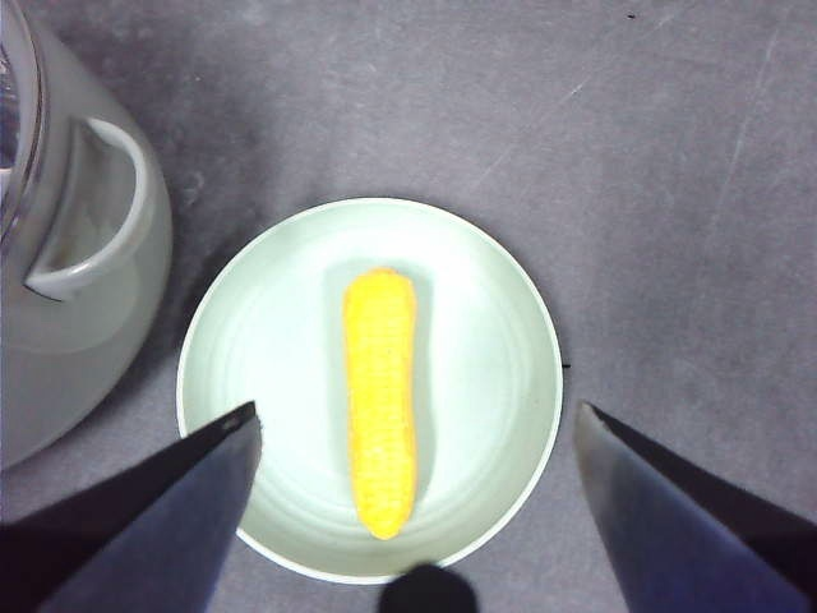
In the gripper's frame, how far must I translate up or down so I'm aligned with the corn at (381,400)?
Down 7.5cm.
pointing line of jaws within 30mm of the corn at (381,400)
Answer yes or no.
No.
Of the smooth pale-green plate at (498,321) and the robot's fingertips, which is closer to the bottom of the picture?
The robot's fingertips.
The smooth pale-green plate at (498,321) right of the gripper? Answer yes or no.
Yes.
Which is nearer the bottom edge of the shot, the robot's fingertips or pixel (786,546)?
Pixel (786,546).
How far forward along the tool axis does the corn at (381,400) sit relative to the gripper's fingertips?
13.4cm.
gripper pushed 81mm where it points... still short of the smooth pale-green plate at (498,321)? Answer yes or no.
Yes.
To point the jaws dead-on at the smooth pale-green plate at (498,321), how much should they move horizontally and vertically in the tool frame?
Right 4.6cm, down 5.5cm.
